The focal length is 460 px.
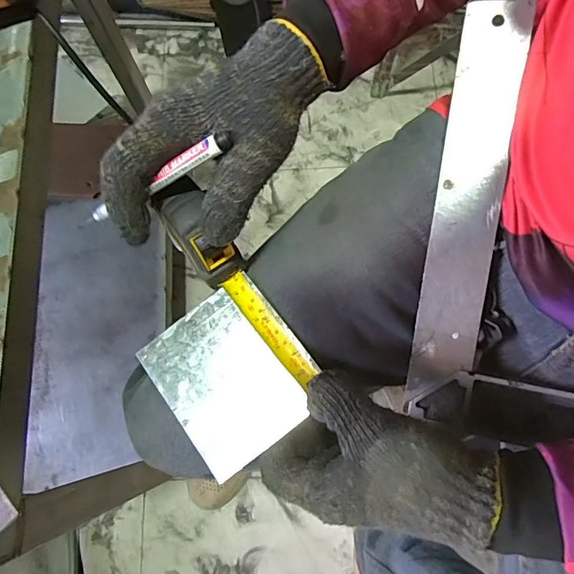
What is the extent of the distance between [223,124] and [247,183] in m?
0.04

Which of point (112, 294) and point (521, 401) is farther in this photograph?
point (112, 294)

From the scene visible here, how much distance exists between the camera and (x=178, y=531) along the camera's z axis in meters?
0.78

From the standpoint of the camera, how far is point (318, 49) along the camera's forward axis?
29.0 cm

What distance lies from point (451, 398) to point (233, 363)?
16.0 cm

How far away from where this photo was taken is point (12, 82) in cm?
38.8

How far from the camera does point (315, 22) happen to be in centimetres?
28.6

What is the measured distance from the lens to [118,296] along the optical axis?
2.480ft

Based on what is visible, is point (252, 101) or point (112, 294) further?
point (112, 294)

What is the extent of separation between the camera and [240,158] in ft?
0.88

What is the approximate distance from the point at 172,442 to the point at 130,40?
1.02m

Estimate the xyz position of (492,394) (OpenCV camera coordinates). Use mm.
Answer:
(145, 76, 322)

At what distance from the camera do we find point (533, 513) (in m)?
0.25

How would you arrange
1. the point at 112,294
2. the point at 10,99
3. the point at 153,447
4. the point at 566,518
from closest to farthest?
the point at 566,518 → the point at 153,447 → the point at 10,99 → the point at 112,294

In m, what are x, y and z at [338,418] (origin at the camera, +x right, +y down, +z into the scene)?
(0.031, 0.080, 0.276)

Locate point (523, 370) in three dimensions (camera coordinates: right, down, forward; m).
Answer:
(0.172, 0.061, 0.332)

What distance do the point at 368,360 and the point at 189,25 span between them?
100.2cm

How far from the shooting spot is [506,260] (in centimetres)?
32.4

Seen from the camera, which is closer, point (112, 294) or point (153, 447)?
point (153, 447)

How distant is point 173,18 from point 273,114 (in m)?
0.96

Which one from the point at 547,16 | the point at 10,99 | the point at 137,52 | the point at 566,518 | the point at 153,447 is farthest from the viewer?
the point at 137,52

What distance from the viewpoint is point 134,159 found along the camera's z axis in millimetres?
262
